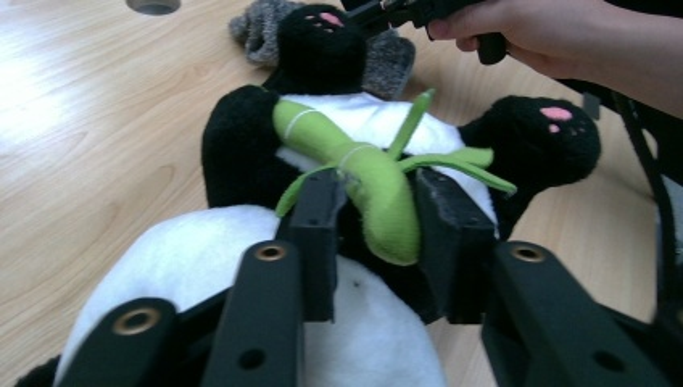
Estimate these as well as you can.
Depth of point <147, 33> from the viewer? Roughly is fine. approximately 31 cm
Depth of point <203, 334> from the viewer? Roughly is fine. approximately 7 cm
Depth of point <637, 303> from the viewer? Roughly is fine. approximately 26 cm
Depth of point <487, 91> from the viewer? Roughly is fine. approximately 38 cm
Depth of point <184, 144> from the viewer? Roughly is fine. approximately 25 cm
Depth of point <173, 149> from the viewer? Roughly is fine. approximately 25 cm
